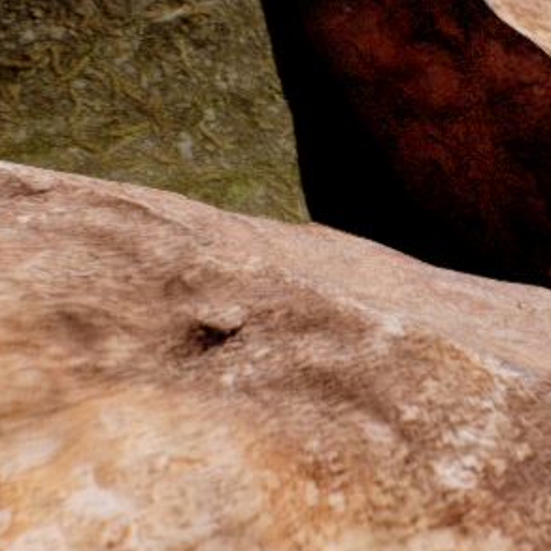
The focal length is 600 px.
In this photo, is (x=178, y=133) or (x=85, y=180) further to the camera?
(x=178, y=133)

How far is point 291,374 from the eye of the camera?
45.5 feet

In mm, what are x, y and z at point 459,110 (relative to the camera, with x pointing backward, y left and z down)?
(-23088, -7434, -6676)

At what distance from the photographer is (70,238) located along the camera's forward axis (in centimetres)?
1677

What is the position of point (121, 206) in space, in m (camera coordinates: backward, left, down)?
(-18.06, 4.14, -2.08)

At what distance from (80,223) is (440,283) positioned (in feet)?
35.5

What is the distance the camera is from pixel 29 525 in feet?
40.5

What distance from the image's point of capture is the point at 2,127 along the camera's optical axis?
21045 mm

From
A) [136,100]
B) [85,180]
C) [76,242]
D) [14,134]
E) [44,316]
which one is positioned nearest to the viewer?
[44,316]

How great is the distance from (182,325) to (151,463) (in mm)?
3274

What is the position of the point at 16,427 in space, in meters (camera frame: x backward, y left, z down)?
(-13.69, 4.73, 2.66)

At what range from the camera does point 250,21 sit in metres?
25.4

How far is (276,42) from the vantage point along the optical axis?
25684mm

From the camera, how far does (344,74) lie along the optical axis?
26.1 metres

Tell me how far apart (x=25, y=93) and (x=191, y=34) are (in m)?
6.42

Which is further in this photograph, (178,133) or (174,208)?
(178,133)

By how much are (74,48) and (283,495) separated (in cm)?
1761

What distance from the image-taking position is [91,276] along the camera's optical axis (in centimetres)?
1589

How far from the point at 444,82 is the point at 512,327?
11315mm

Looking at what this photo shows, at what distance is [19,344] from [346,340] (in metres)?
6.81

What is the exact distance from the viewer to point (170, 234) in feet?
56.8

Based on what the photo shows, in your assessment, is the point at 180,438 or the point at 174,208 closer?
the point at 180,438

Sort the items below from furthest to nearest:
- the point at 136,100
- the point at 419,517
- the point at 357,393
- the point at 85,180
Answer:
1. the point at 136,100
2. the point at 85,180
3. the point at 357,393
4. the point at 419,517
